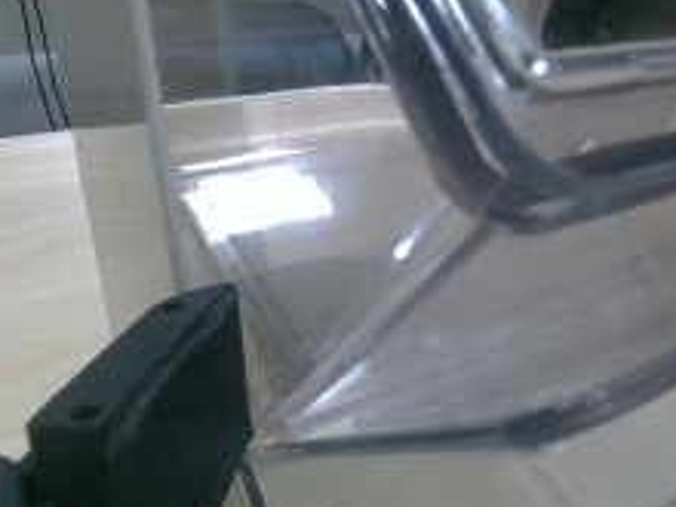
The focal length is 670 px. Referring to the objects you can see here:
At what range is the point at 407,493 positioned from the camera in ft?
0.812

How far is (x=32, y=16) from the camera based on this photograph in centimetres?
138.5

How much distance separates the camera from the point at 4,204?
0.372 meters

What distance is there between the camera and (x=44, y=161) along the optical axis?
0.408 metres

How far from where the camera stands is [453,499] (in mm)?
247

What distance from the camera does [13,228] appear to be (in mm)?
358

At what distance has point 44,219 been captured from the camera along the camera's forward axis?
36.6 cm

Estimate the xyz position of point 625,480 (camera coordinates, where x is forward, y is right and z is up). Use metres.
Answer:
(0.255, 0.117, -0.093)

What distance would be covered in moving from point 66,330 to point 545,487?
0.214m

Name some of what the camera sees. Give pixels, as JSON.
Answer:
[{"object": "clear drawer", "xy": [637, 293]}]

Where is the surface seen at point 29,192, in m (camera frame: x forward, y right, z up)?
(0.382, -0.163, 0.032)

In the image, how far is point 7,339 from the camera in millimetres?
299
